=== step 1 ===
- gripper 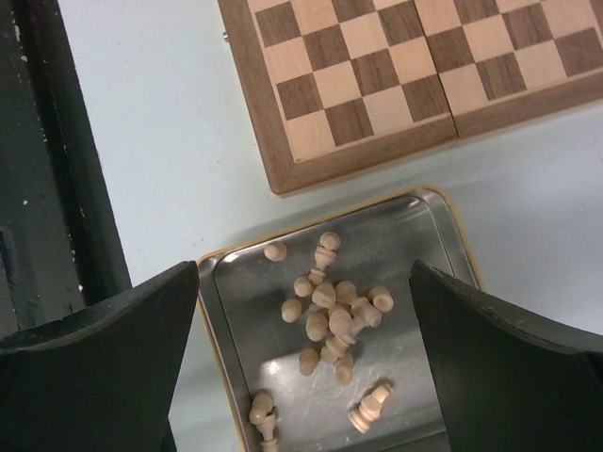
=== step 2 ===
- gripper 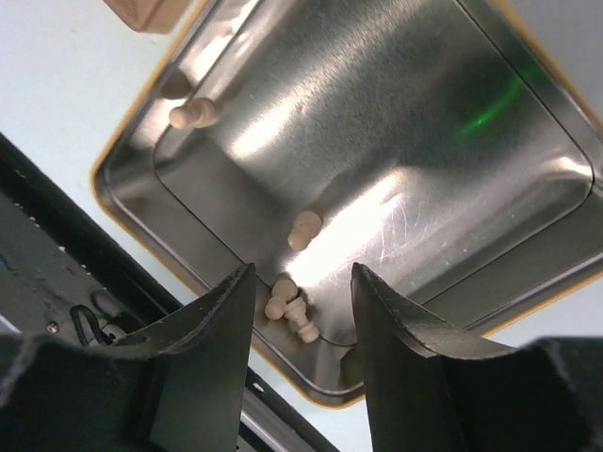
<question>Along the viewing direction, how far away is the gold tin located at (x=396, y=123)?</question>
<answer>19 centimeters</answer>
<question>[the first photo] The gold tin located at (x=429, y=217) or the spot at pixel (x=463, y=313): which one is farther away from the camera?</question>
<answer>the gold tin located at (x=429, y=217)</answer>
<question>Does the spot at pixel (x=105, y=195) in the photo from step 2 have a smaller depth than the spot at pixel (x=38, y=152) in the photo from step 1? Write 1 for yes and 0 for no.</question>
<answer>1</answer>
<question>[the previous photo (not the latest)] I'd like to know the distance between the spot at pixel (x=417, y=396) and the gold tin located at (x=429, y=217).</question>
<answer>14 centimeters</answer>
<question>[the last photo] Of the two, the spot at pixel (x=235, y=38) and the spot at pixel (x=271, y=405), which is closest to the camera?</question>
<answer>the spot at pixel (x=235, y=38)</answer>
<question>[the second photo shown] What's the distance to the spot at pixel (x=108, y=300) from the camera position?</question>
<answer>29 centimeters</answer>
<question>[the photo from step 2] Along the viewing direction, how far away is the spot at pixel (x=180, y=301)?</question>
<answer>28 centimeters</answer>
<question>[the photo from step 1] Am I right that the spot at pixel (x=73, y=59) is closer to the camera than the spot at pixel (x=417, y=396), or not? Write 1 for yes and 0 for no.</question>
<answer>0</answer>
